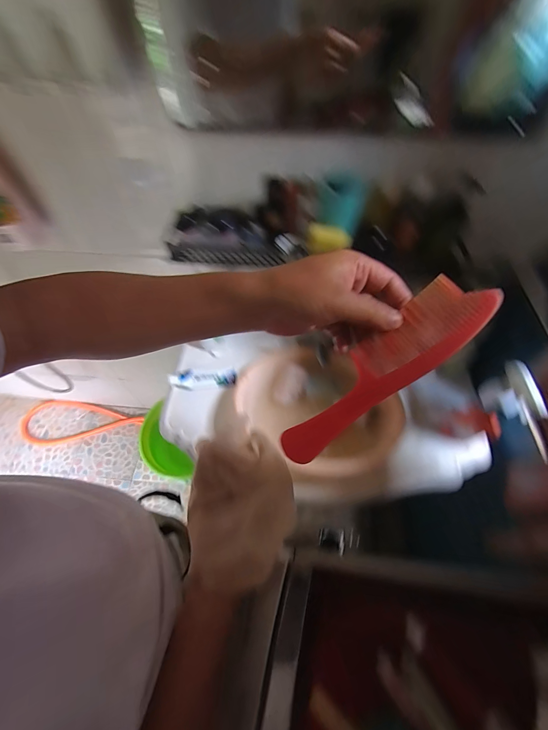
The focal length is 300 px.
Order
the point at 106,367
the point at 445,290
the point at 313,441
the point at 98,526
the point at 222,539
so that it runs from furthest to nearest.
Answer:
the point at 106,367 → the point at 222,539 → the point at 98,526 → the point at 313,441 → the point at 445,290

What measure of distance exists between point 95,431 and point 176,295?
5.112 feet

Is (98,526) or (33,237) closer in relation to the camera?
(98,526)

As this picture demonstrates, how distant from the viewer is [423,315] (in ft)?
0.806

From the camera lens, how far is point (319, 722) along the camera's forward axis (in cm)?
32.3

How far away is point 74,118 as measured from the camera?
49.9cm

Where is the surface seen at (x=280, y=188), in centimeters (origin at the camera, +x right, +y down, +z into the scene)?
(1.1, -32.5, 55.8)

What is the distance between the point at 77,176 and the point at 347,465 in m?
0.802

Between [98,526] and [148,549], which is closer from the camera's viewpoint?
[98,526]

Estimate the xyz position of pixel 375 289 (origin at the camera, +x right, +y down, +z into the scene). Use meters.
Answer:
(0.086, -0.064, 0.256)

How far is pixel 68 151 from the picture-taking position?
0.571 meters

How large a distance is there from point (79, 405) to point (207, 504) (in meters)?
1.540

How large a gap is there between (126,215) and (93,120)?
9.77 inches

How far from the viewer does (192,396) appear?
0.774m

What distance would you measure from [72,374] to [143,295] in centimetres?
133.0

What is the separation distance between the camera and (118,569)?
0.305 meters

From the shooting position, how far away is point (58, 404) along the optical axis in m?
1.602

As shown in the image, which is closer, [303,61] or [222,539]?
[222,539]

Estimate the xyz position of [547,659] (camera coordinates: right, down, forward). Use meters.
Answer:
(0.299, 0.322, 0.331)

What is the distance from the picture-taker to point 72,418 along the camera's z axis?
5.144ft

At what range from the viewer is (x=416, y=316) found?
24.8 centimetres

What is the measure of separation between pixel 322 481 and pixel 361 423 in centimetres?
15.4

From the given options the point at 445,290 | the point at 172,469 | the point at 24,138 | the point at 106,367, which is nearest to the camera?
the point at 445,290
